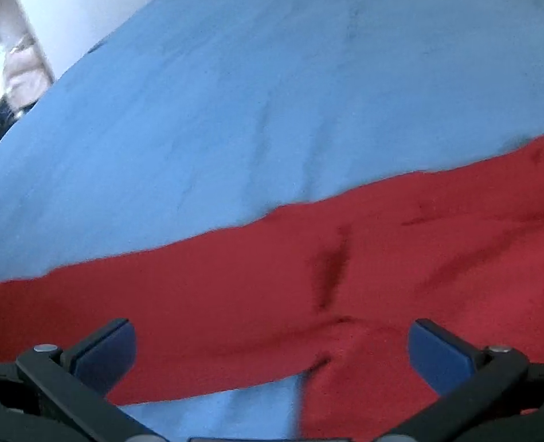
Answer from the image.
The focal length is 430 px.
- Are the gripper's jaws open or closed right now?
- The jaws are open, with a wide gap between them.
- Tell me which of the blue bed sheet at pixel (321,58) and the red long-sleeved garment at pixel (464,258) is more distant from the lens. Return JSON.
- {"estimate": "blue bed sheet"}
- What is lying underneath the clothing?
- A blue cloth.
- depth of the spot at pixel (81,109) relative to the spot at pixel (189,216), how much more
Give it in cm. Return JSON.
- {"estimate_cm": 19.0}
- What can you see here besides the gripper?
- A red garment, a blue cloth, and a partly visible pale item in the corner.
